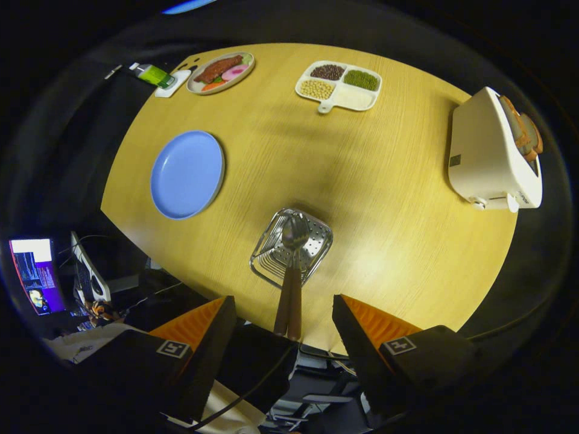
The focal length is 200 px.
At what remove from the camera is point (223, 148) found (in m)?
0.367

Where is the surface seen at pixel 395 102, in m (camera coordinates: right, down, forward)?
(0.213, -0.267, 0.291)

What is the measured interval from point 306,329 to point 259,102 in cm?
54.3

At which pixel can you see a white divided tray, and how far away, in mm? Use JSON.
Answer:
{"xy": [339, 85], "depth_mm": 301}

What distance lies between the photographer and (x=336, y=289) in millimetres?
307

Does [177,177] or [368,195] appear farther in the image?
[177,177]

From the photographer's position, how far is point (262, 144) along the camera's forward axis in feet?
1.142

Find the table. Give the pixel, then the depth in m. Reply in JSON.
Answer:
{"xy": [377, 198], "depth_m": 0.298}

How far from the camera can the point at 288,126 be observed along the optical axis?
1.110ft

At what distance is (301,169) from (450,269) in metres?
0.343

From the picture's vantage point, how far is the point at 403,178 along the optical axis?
288 millimetres

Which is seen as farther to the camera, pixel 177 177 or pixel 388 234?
pixel 177 177

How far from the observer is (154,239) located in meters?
0.407

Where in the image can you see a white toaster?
[491,157]

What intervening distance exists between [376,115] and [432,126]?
0.403 feet

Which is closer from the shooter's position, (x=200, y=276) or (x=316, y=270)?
(x=316, y=270)

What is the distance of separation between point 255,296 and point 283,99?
18.05 inches

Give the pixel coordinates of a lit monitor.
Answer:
[35, 274]

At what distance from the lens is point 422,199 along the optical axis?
10.95 inches

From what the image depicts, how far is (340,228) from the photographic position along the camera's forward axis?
1.019 ft

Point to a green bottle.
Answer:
(155, 75)

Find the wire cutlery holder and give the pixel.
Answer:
(313, 248)

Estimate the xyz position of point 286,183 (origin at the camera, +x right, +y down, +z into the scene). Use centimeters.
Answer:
(-0.5, -6.6, 33.5)
